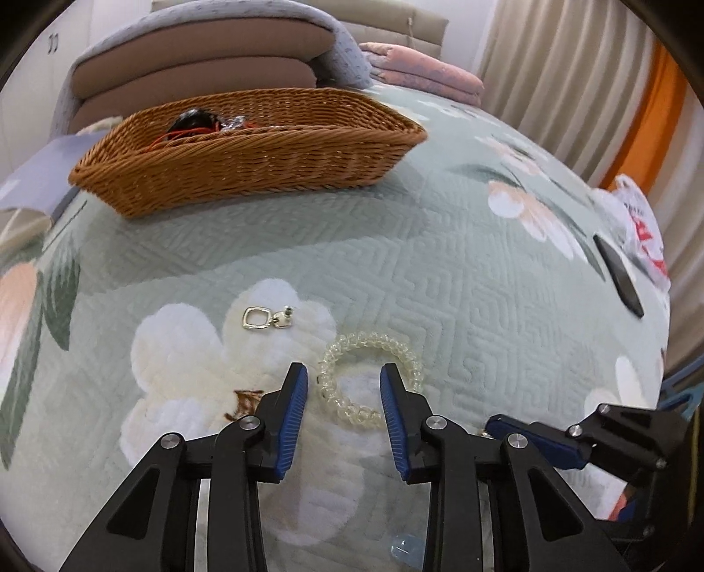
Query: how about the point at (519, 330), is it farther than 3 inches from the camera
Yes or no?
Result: yes
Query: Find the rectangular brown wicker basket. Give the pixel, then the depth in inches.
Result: (264, 163), 6.4 inches
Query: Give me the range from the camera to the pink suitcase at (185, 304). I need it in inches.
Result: not in the image
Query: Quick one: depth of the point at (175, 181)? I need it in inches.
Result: 5.8
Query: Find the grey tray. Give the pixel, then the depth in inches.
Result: no grey tray in view
